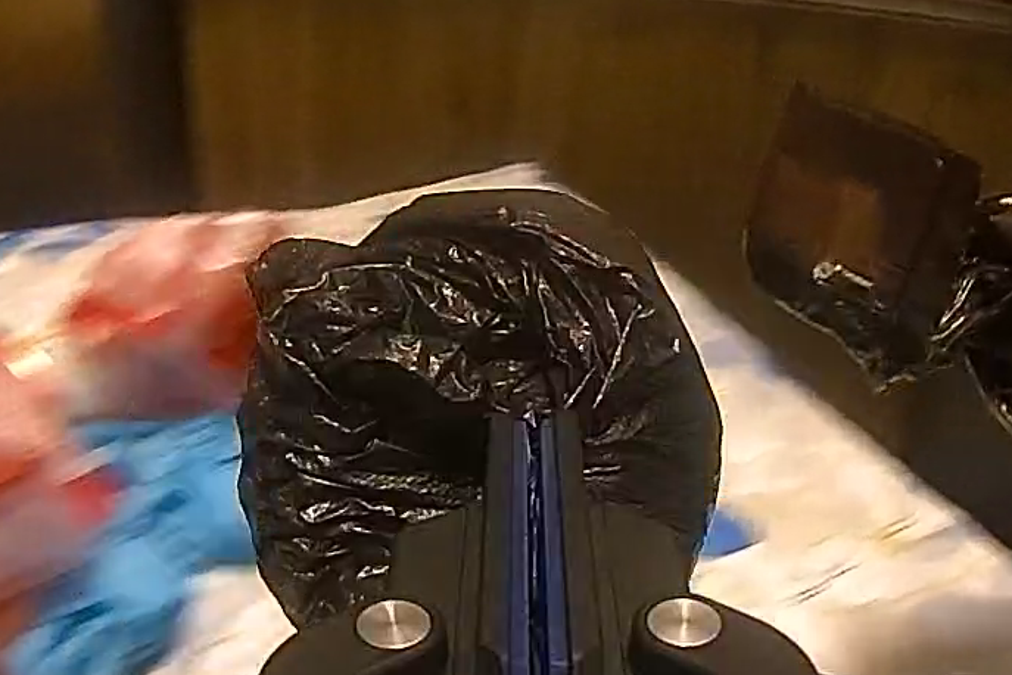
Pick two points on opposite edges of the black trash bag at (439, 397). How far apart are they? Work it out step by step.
Actual size ≈ 7.2 cm
Edges: (241, 429), (697, 357)
Size in pixels = √((697 - 241)² + (429 - 357)²) = 462 px
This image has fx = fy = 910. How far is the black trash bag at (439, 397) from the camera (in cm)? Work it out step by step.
Depth = focal length · actual size / size in pixels = 910 · 7.2 / 462 = 14.2 cm
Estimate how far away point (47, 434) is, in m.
0.21
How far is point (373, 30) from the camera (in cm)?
91.4
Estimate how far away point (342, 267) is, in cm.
14.2
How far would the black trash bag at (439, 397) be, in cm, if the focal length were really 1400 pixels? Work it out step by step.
Depth = focal length · actual size / size in pixels = 1400 · 7.2 / 462 = 21.8 cm
